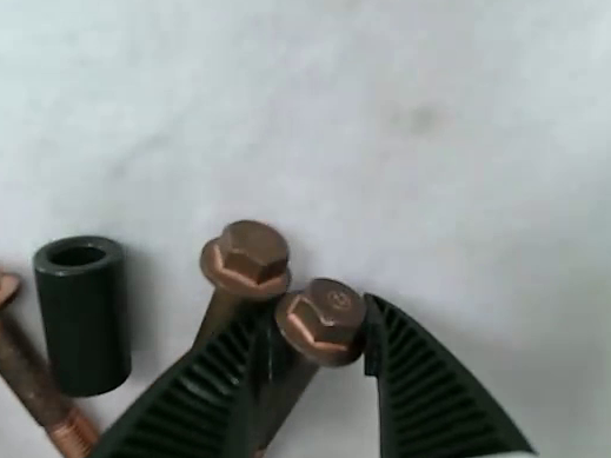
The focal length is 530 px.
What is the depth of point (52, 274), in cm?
12.2
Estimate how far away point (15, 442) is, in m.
0.18
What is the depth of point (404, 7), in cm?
11.9
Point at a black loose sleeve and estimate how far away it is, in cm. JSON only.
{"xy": [80, 316], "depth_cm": 12.8}
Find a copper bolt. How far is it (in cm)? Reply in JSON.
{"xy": [319, 330], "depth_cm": 11.7}
